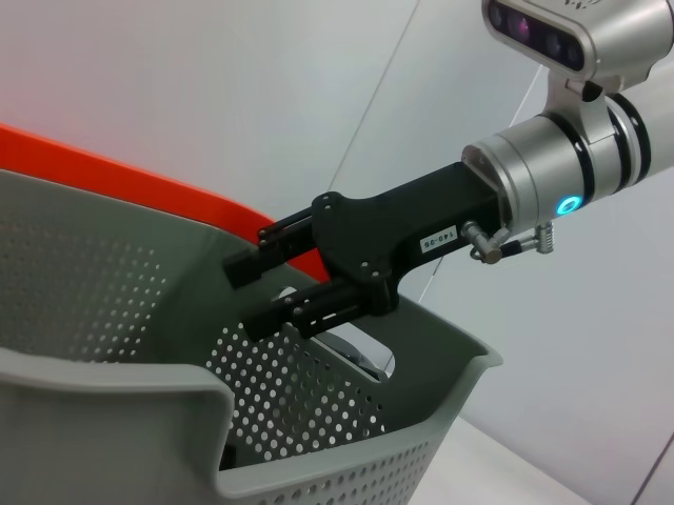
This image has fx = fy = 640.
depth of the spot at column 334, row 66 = 58 centimetres
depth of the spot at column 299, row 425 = 47 centimetres
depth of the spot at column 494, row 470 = 78 centimetres
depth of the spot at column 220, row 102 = 50 centimetres
